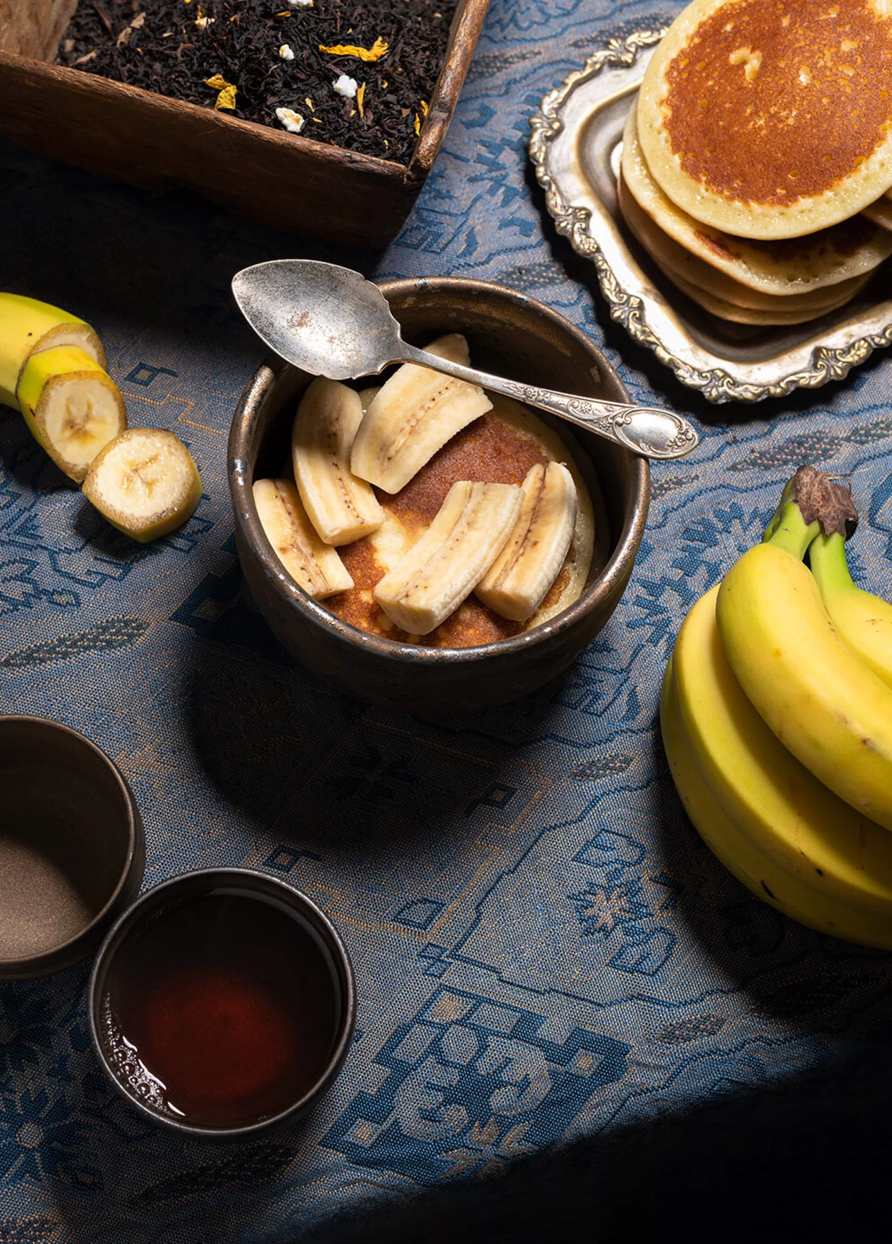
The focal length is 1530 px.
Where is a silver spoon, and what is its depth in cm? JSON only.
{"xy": [371, 341], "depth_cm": 44.2}
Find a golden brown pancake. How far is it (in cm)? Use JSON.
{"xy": [424, 498], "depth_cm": 45.4}
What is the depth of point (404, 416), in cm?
44.3
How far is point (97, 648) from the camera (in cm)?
47.0
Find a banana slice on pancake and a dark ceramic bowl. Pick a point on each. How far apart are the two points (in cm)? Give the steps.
Banana slice on pancake: pixel (331, 464), depth ≈ 44.2 cm
Dark ceramic bowl: pixel (444, 669), depth ≈ 40.2 cm
Difference across the image ≈ 6.7 cm
Depth difference = 44.2 − 40.2 = 4.0 cm
Straight-line distance = √(difference across the image² + depth difference²) = √(6.7² + 4.0²) = 7.8 cm
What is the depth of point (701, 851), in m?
0.46
